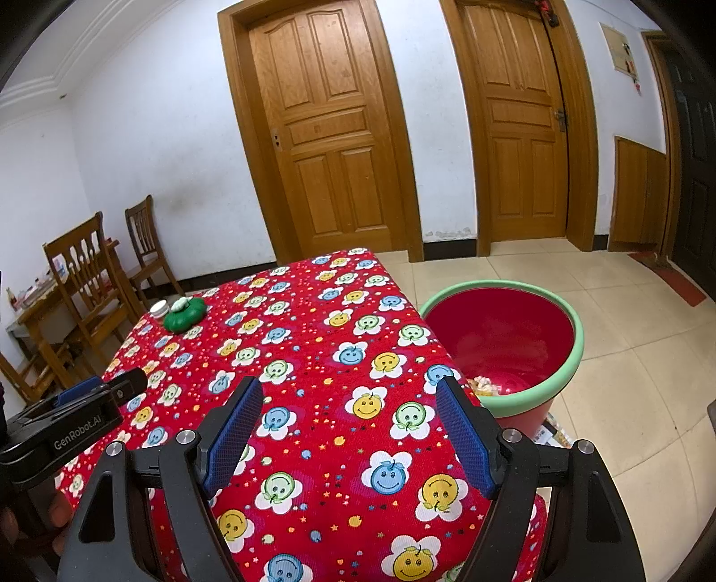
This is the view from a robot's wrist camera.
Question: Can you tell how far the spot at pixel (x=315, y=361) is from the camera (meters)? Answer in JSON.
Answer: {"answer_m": 0.306}

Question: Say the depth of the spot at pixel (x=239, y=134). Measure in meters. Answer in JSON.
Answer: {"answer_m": 1.373}

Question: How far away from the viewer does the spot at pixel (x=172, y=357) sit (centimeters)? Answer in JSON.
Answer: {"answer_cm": 36.7}

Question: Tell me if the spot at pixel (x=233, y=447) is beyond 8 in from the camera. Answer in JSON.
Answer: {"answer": false}

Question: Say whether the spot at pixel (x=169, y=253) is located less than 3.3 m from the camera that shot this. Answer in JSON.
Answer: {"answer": true}

